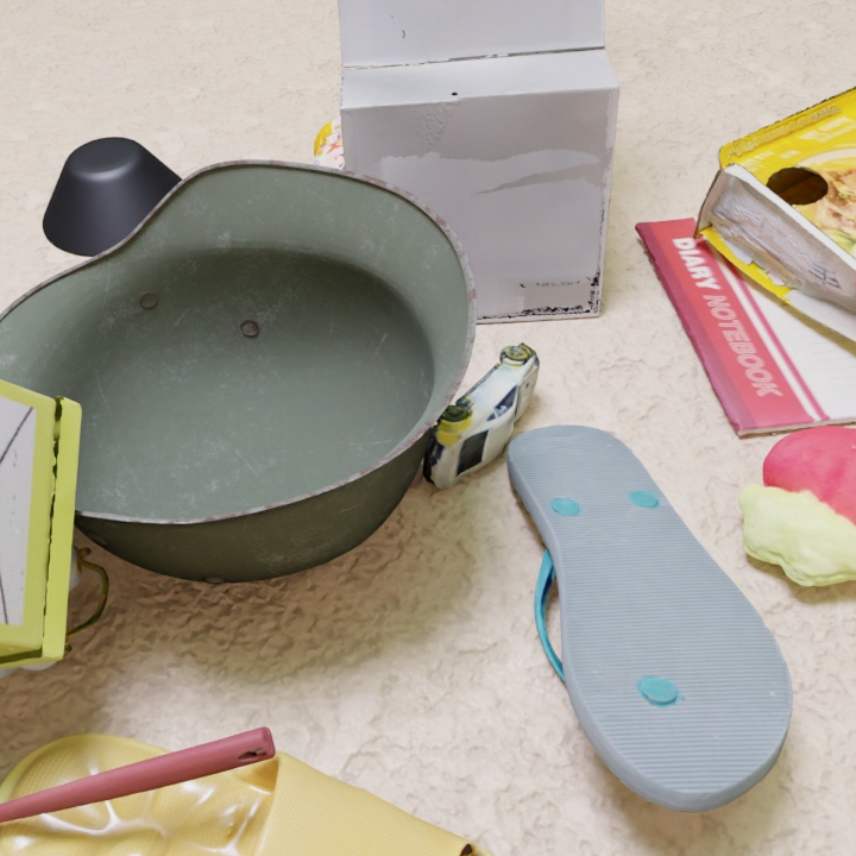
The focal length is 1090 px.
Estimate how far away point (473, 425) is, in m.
0.625
